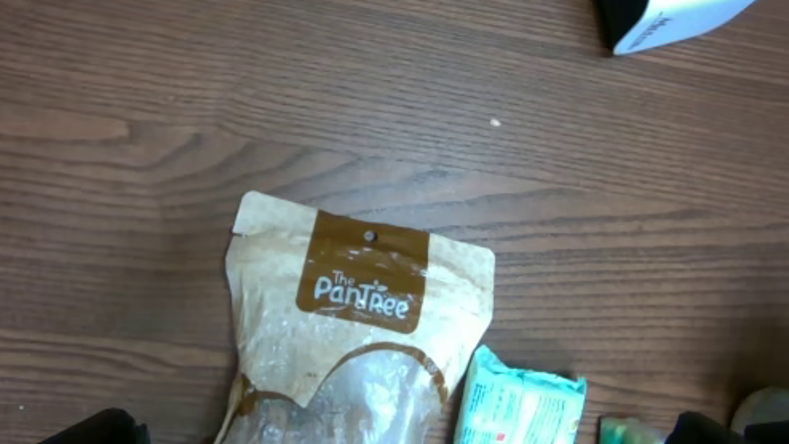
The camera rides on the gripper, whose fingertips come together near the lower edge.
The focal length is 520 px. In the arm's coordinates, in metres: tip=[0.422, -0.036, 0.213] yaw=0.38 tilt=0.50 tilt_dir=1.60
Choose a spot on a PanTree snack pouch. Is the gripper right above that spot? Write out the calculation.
PanTree snack pouch: at (364, 296)
Going straight down, the gripper lands at: (323, 324)
Error right in the image ≈ 0.023 m
Error up in the image ≈ 0.014 m
Image right, in the arm's axes = (cos(yaw), sin(yaw)) = (cos(0.38), sin(0.38)) = (0.929, 0.371)
Image up, in the arm's axes = (-sin(yaw), cos(yaw)) = (-0.371, 0.929)
Move = error right × image right + error up × image up = 0.023 × (0.929, 0.371) + 0.014 × (-0.371, 0.929) = (0.016, 0.022) m
Target = tip + move = (0.422, -0.036) + (0.016, 0.022) = (0.438, -0.014) m
Length of the move = √(0.016² + 0.022²) = 0.027 m
Lined up (within 0.02 m)? 0.027 ≥ 0.02, so no
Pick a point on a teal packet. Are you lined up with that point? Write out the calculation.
Teal packet: at (521, 411)
Going straight down, the gripper lands at: (323, 324)
Error right in the image ≈ 0.115 m
Error up in the image ≈ -0.054 m
Image right, in the arm's axes = (cos(yaw), sin(yaw)) = (cos(0.38), sin(0.38)) = (0.929, 0.371)
Image up, in the arm's axes = (-sin(yaw), cos(yaw)) = (-0.371, 0.929)
Move = error right × image right + error up × image up = 0.115 × (0.929, 0.371) + (-0.054) × (-0.371, 0.929) = (0.127, -0.008) m
Target = tip + move = (0.422, -0.036) + (0.127, -0.008) = (0.549, -0.044) m
Length of the move = √(0.127² + (-0.008)²) = 0.127 m
Lined up (within 0.02 m)? 0.127 ≥ 0.02, so no
